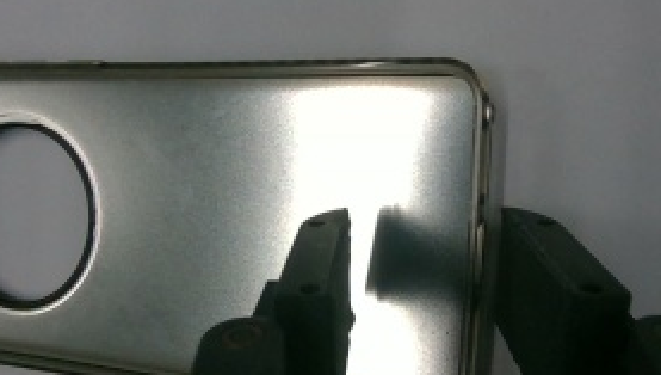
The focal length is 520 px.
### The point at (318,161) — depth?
Looks like 127 mm.

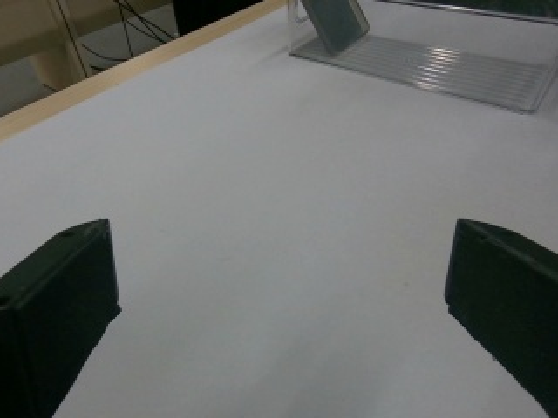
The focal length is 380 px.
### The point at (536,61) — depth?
Looks like 321 mm.

